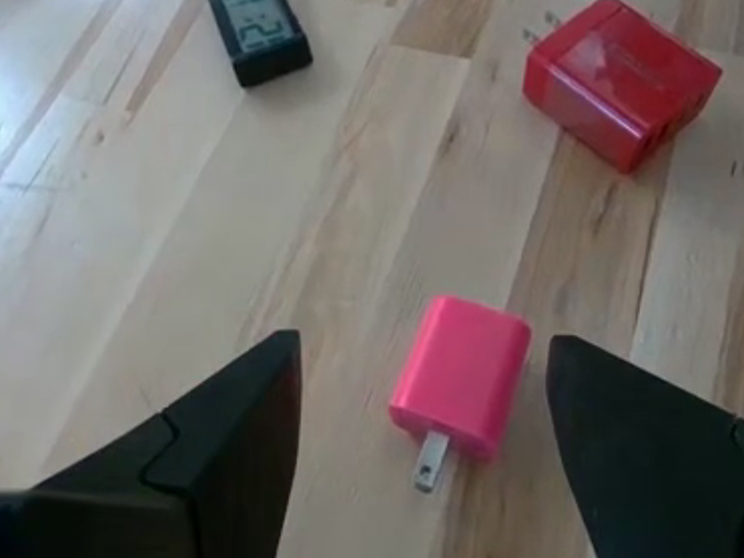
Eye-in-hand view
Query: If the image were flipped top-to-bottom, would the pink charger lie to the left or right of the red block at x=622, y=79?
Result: left
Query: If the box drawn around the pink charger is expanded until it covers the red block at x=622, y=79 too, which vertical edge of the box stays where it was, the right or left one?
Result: left
